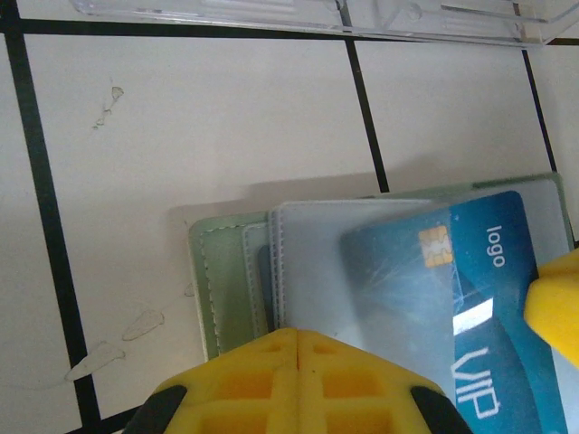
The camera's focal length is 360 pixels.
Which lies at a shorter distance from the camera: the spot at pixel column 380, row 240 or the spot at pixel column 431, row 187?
The spot at pixel column 380, row 240.
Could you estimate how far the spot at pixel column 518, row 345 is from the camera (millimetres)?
105 mm.
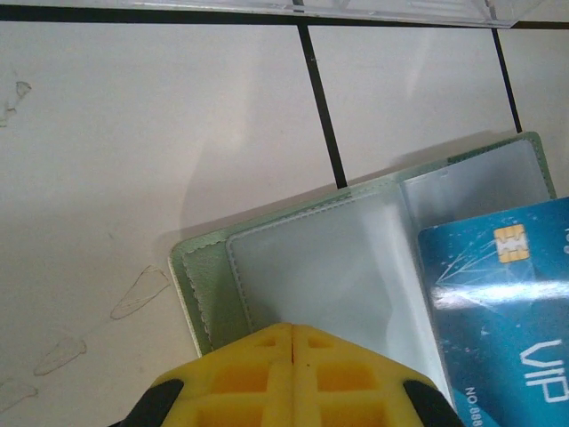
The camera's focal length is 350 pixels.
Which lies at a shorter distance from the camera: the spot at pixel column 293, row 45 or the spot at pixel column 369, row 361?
The spot at pixel column 369, row 361.
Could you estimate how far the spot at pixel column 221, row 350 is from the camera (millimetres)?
77 mm.
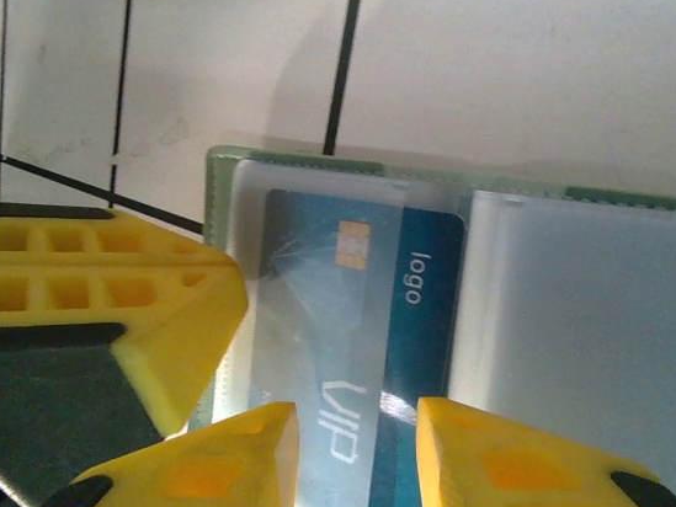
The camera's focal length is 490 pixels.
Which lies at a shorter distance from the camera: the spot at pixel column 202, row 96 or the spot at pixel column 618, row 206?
The spot at pixel column 618, row 206.
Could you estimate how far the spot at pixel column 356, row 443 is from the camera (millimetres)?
119 mm.
